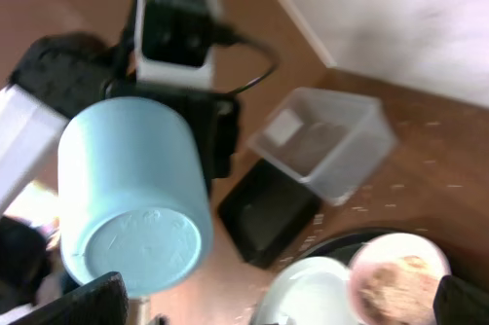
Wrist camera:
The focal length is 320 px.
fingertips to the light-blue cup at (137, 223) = 77 millimetres
